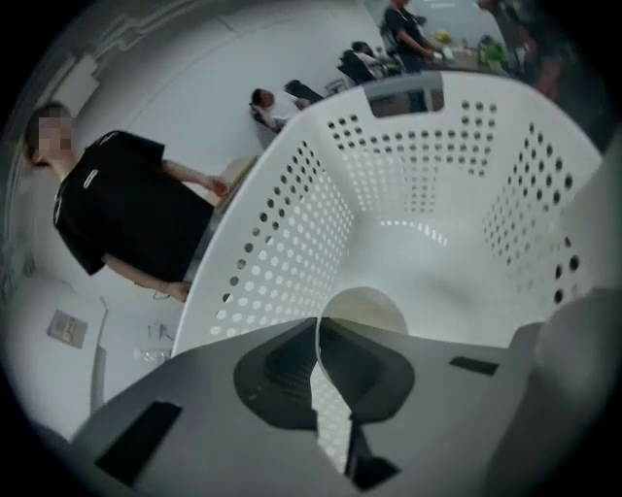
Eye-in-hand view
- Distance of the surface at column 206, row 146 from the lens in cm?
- ~140.4 centimetres.
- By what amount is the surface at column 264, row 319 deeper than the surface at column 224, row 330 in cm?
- ~3.5 centimetres.
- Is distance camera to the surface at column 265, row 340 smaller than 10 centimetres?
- Yes.
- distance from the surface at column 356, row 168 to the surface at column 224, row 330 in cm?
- ~25.4 centimetres.
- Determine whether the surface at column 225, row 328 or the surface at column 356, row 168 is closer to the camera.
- The surface at column 225, row 328.
